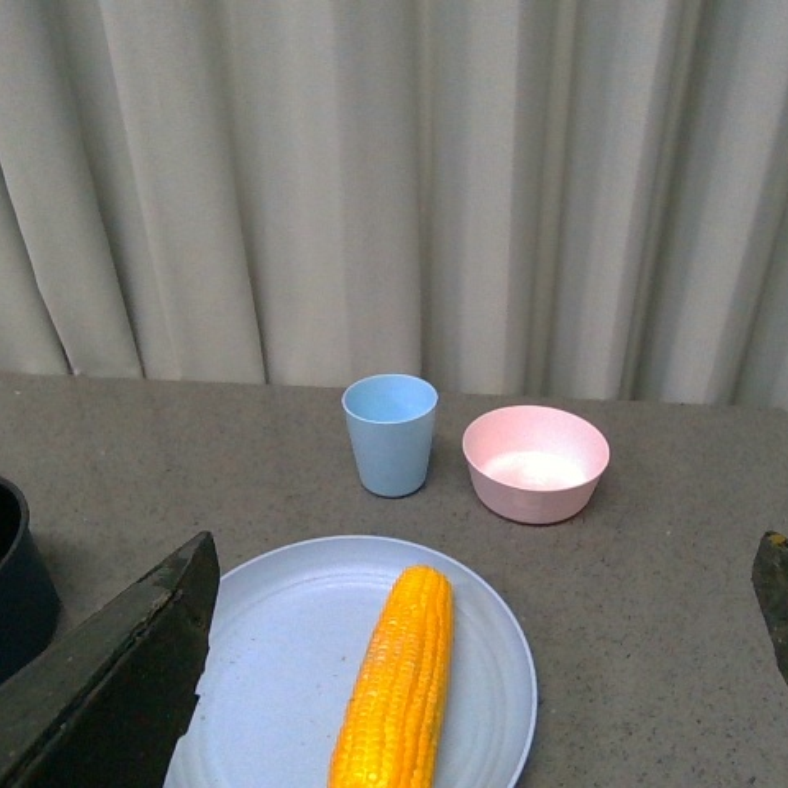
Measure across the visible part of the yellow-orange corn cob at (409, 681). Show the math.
Physical size: about 4.7 cm
Opposite edges: (359, 673), (446, 688)
Apparent size = sqrt((446 - 359)^2 + (688 - 673)^2) = 88 px
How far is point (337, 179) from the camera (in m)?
0.598
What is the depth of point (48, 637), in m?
0.427
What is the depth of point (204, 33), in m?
0.552
